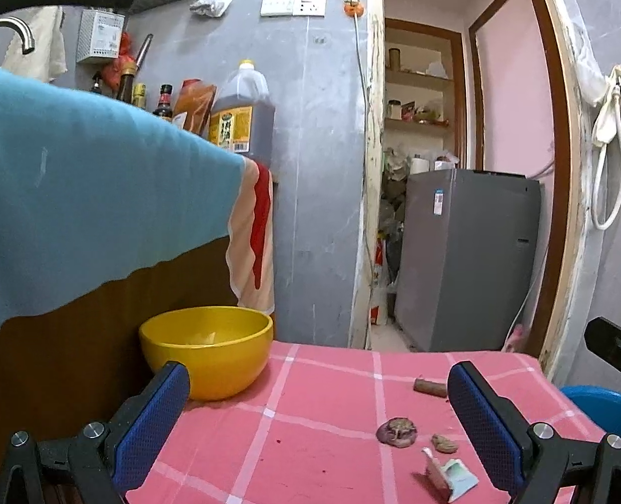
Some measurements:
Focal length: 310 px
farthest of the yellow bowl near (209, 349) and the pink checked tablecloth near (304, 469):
yellow bowl
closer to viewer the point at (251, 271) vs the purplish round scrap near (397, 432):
purplish round scrap near (397, 432)
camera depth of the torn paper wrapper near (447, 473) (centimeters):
17.2
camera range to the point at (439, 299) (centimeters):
111.2
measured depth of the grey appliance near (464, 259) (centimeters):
108.2
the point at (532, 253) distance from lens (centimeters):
107.7
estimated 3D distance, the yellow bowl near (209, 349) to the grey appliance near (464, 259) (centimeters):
109.3
